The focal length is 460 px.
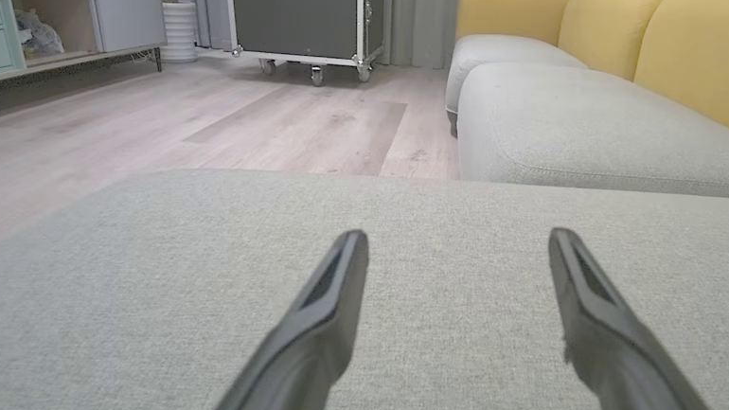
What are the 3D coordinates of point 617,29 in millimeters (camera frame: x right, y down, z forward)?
(987, -696, 1668)

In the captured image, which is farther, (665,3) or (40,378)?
(665,3)

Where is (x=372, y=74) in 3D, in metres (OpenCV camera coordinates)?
(0.062, -0.880, 3.166)

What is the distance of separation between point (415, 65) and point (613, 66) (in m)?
2.121

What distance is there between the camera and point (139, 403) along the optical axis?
228mm

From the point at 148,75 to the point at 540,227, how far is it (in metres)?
2.854

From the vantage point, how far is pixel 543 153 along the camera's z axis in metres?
0.668

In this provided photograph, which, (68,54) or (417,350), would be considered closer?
(417,350)

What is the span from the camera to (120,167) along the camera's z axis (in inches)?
60.05

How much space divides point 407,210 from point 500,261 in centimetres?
10.8

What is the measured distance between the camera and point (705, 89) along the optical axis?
104.4 centimetres

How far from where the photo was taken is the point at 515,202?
0.418 metres

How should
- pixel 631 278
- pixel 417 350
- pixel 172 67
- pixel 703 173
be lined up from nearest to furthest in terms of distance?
pixel 417 350, pixel 631 278, pixel 703 173, pixel 172 67

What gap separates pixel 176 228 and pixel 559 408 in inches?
11.85

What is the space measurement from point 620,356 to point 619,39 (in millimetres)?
1945

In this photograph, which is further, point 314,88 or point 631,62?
point 314,88

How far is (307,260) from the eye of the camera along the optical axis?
32.6cm

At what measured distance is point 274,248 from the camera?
344mm

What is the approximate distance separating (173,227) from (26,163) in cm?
143.4

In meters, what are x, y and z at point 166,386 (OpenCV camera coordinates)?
(-0.091, 0.085, 0.235)

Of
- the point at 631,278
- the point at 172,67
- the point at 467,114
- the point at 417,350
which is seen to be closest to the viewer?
the point at 417,350

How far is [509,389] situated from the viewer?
0.717 feet

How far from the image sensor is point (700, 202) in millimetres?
430
